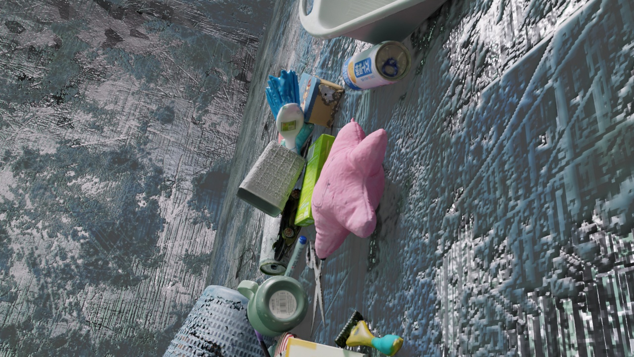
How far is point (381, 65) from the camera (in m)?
0.59
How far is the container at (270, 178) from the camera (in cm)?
86.9
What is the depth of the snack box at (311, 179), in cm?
82.0
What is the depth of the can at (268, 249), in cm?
92.8
